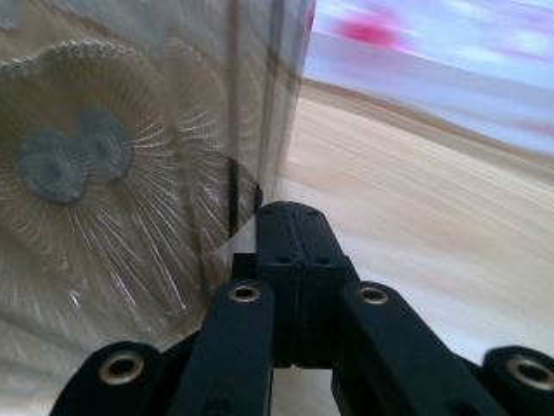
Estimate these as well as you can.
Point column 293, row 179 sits 0.149 metres from the camera.
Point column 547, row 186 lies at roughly 0.153 metres from the camera.
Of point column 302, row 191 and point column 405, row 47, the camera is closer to point column 302, row 191.
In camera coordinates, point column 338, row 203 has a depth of 0.143 metres.
